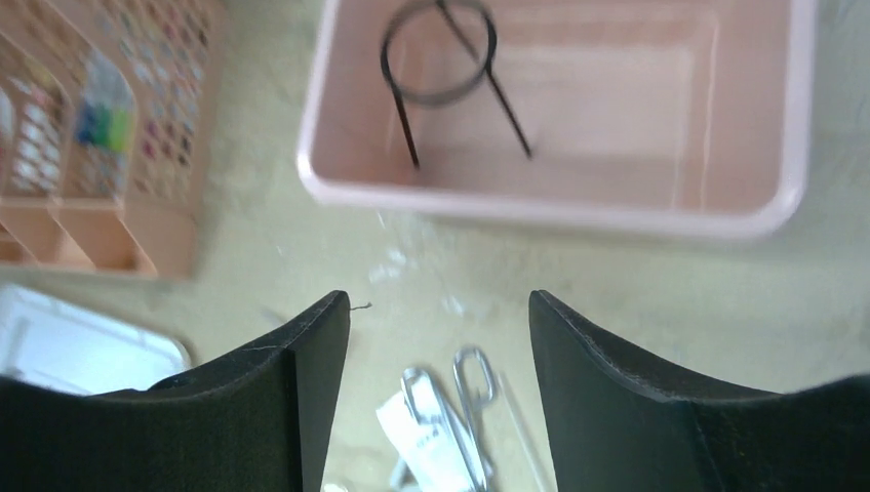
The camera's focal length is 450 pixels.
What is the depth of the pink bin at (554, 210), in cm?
25.7
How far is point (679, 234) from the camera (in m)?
0.234
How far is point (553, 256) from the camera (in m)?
0.387
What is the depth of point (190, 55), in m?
0.470
